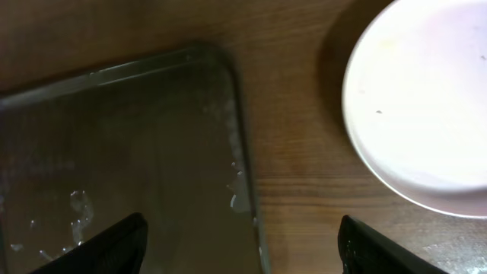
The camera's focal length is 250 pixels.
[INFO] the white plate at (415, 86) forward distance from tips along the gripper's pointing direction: 145 mm.
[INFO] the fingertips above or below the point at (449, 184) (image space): Below.
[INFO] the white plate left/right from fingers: 153 mm to the right.
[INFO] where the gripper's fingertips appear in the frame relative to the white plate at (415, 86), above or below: Below.
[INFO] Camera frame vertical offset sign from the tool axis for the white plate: Up.
